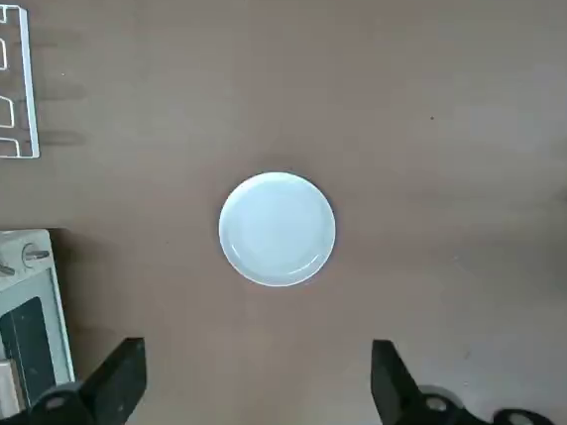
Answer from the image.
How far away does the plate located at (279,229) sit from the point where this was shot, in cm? I'd estimate 62.1 centimeters.
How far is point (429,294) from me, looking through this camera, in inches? 25.1 inches from the camera.
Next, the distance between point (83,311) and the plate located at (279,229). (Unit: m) That's roughly 0.383 meters.
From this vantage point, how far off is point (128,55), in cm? Roughly 59.9 centimeters.
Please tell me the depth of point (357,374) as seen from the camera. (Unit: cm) Point (357,374) sits about 66.8 centimeters away.
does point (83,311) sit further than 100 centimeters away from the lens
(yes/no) no
